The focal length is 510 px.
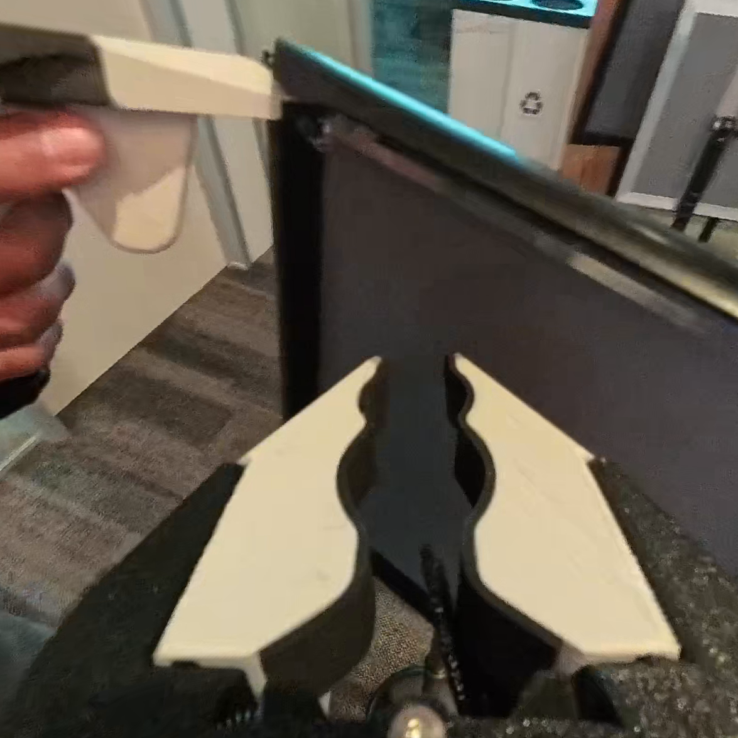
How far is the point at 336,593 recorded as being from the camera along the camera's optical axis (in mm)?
69

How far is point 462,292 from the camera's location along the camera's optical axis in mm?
174

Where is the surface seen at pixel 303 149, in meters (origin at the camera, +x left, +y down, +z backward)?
(0.021, -0.078, -0.194)

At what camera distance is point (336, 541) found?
7.7cm

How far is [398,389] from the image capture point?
0.229m

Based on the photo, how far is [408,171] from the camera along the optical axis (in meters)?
0.163

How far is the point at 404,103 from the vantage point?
0.151 meters

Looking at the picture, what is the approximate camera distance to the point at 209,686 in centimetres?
5.9

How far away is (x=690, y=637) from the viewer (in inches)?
2.26

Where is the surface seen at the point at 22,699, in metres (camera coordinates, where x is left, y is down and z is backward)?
(0.039, 0.038, -0.060)

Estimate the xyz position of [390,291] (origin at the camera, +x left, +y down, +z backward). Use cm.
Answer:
(-1.1, -2.9, -20.0)

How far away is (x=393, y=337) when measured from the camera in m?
0.212
